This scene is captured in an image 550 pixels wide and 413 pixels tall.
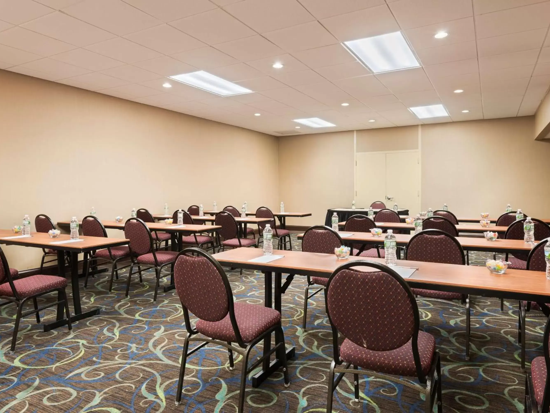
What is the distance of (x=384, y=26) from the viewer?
373 centimetres

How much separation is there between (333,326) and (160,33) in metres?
3.57

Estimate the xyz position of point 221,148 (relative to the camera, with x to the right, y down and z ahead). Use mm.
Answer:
(-1354, -1485, 9397)

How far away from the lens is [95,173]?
6366 millimetres

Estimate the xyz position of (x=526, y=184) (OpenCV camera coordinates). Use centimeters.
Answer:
(609, -54, 866)

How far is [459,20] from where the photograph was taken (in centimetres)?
358

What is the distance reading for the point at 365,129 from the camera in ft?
34.3

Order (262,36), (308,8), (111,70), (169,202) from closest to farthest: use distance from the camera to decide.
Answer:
1. (308,8)
2. (262,36)
3. (111,70)
4. (169,202)

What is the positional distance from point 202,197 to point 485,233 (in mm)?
6328

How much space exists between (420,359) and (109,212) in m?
6.15

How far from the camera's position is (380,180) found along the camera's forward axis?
34.0ft

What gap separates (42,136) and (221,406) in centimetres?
521

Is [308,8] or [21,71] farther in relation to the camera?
[21,71]

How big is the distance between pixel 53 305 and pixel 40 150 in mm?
2935

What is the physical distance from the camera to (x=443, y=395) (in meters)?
2.21

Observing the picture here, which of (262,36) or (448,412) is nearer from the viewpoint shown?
(448,412)

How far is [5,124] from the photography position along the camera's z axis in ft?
16.9

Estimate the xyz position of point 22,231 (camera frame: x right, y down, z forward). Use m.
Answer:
(-2.95, 0.29, 4.37)

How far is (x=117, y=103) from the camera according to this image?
6766mm

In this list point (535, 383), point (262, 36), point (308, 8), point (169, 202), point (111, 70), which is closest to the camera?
point (535, 383)

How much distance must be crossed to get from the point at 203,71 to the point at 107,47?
4.33 ft

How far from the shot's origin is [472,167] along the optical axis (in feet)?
30.0

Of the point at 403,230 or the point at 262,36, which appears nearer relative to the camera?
the point at 262,36
